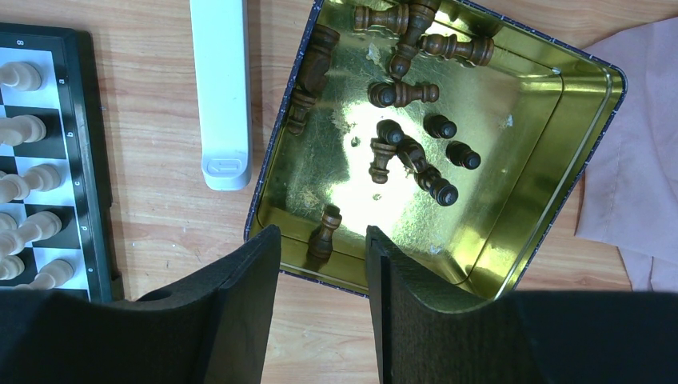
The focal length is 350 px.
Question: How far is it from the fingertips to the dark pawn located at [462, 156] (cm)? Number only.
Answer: 11.7

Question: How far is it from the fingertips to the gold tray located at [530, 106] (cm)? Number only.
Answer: 17.7

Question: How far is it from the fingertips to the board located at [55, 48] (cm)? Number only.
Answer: 19.3

